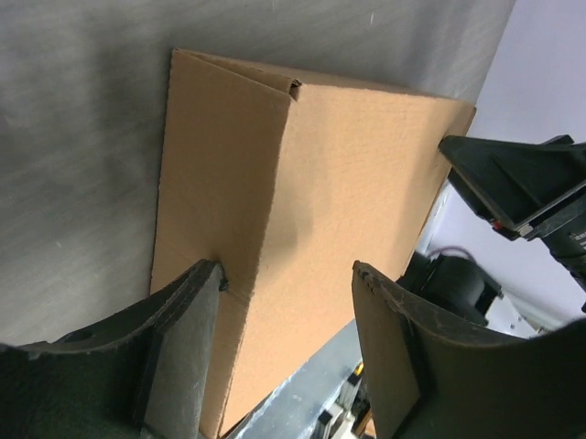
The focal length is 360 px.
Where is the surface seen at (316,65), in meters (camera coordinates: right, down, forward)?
(0.013, -0.093, 0.213)

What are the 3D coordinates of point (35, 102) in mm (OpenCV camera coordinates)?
(-81, -37, 111)

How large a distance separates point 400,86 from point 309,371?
414 millimetres

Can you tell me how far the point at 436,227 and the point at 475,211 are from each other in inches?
19.04

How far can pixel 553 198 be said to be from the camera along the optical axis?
0.803 ft

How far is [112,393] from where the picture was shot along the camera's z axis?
0.058 meters

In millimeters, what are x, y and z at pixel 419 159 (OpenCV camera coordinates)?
(87, -43, 247)

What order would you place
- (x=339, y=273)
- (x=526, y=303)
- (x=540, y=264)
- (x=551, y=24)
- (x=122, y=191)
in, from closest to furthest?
(x=122, y=191)
(x=339, y=273)
(x=551, y=24)
(x=540, y=264)
(x=526, y=303)

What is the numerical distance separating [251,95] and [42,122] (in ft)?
0.224

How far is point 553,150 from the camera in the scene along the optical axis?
0.242 metres

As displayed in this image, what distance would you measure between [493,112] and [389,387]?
0.632 m

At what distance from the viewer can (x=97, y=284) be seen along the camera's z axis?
0.534 ft

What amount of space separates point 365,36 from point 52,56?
192mm

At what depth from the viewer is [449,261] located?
0.467m

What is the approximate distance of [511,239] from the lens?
283 mm

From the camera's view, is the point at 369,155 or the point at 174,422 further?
the point at 369,155

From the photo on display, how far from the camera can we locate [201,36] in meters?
0.145

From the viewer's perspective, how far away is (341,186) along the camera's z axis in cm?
16.3

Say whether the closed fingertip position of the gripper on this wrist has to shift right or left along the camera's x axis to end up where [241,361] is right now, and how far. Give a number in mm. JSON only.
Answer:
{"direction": "left", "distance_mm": 20}

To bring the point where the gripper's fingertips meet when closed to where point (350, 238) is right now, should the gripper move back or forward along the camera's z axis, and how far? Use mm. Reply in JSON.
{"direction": "forward", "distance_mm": 55}

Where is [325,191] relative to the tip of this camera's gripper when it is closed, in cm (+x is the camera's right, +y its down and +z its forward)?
(1.7, -3.1, 0.4)

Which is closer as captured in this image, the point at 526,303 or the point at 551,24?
the point at 551,24

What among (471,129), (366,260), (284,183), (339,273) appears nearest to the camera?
(284,183)

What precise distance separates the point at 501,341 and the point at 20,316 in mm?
165

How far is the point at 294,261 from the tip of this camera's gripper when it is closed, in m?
0.011

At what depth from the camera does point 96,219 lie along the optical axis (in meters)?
0.147

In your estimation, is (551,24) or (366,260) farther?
(551,24)
